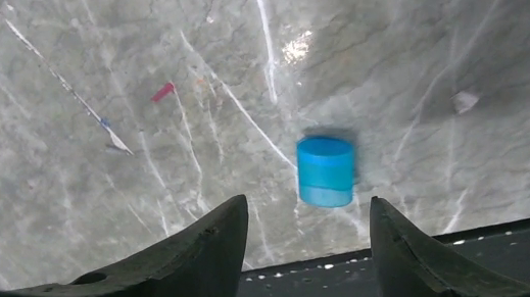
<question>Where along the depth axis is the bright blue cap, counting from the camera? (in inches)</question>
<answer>7 in</answer>
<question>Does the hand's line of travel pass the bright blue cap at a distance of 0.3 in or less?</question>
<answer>no</answer>
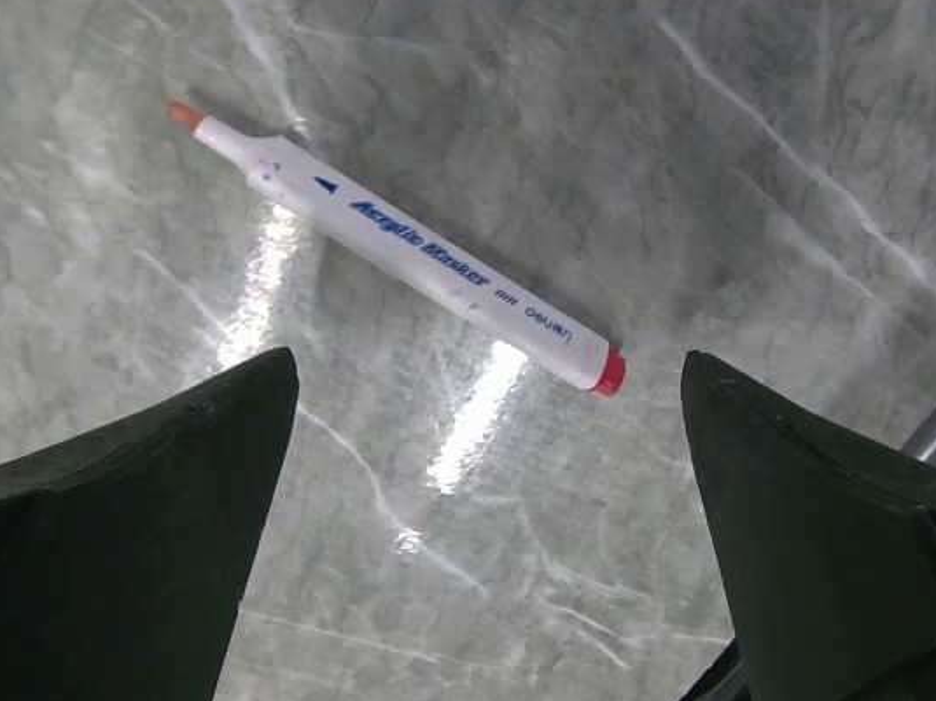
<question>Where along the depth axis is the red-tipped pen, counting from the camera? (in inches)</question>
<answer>6 in</answer>
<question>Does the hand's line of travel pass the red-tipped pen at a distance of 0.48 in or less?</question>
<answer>no</answer>
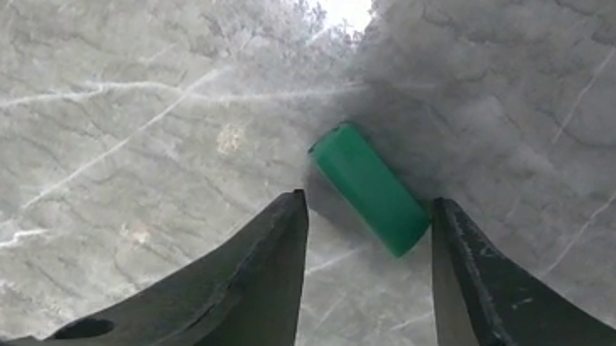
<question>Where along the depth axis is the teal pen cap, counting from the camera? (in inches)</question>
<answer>6 in</answer>
